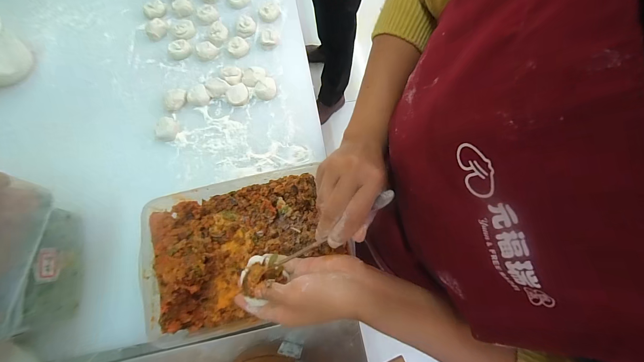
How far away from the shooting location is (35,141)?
52.3cm

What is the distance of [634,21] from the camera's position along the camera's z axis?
0.089 meters

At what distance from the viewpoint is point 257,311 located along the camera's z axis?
0.286 metres

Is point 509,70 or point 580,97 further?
point 509,70

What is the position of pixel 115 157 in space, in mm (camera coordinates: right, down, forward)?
(-390, -44, 512)

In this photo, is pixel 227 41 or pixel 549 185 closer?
pixel 549 185

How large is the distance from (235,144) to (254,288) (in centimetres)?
30.7

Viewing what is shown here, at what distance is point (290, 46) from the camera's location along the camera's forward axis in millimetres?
571

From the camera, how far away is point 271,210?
0.370 meters

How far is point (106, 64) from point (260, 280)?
1.948 ft

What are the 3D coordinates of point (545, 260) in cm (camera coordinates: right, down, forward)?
(11.2, 4.0, 13.5)

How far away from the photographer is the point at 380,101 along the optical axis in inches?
11.88

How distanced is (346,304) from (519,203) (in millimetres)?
157

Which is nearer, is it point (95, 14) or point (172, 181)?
point (172, 181)

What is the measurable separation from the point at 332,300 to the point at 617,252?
0.185m

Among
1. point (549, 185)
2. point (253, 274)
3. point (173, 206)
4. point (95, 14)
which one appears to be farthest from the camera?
point (95, 14)

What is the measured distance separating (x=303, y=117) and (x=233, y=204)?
223 mm

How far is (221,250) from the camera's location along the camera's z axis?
377 millimetres

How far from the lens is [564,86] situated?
4.20 inches

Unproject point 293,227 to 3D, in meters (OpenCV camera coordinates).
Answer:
(-0.040, 0.065, 0.376)

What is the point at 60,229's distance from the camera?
424mm

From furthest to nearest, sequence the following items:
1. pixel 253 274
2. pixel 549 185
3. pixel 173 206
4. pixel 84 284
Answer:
pixel 84 284, pixel 173 206, pixel 253 274, pixel 549 185

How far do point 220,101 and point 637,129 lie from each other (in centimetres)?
55.5
